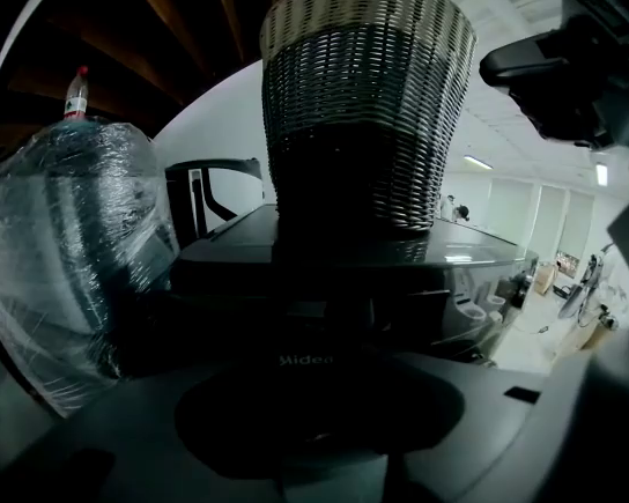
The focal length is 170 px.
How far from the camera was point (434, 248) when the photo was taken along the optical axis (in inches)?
6.15

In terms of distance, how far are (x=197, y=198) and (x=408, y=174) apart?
1025 mm

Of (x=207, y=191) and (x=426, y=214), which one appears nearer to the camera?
(x=426, y=214)

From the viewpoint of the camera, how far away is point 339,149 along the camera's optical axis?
0.21 metres

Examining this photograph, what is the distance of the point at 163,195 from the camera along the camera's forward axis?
0.44m

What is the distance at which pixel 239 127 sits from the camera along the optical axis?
1.24 m

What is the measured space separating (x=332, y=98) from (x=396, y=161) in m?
0.12

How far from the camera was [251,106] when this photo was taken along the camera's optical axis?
1180mm

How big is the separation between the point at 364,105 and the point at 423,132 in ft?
0.31

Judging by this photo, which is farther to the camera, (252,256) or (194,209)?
(194,209)

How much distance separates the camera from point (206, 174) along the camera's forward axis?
83.4 centimetres

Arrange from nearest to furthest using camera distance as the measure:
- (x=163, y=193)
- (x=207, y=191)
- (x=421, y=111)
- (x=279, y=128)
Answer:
(x=421, y=111) < (x=279, y=128) < (x=163, y=193) < (x=207, y=191)

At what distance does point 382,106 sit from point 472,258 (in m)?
0.21

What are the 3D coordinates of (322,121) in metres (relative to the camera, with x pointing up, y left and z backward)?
(0.169, -0.009, -0.199)

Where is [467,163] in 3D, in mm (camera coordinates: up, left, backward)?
(2303, -3882, -3318)

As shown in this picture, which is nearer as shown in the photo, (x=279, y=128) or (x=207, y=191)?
(x=279, y=128)

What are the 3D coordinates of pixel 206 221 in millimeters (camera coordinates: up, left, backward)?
(175, 615, -905)

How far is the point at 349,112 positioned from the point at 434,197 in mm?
187

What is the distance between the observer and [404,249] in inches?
5.89

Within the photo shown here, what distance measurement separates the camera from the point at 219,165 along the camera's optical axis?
84.7cm

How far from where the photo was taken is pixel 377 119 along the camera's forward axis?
0.18 m

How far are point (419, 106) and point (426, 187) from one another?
4.62 inches

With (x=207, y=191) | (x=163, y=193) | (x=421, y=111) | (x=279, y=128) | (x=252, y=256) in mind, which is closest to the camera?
(x=252, y=256)
